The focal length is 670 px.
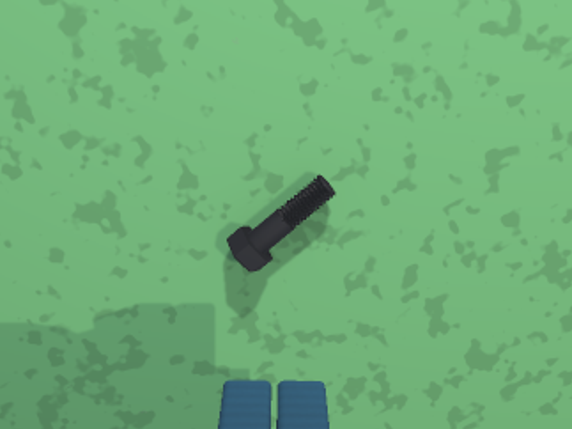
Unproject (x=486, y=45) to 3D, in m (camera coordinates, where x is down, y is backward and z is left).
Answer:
(-0.036, -0.140, -0.043)

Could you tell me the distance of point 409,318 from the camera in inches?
6.51

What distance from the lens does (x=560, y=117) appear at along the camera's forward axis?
0.147 metres

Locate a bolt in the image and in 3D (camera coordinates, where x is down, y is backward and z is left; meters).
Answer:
(277, 226), at (0.002, -0.146, 0.002)

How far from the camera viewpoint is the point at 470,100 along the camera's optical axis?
0.144 m

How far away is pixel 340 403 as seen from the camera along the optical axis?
6.86 inches

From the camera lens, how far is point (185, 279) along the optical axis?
158 mm

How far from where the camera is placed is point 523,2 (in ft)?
0.447

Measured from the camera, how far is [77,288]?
157mm

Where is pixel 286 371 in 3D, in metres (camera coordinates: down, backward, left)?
(0.038, -0.170, 0.000)

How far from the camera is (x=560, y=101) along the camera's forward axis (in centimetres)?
14.6
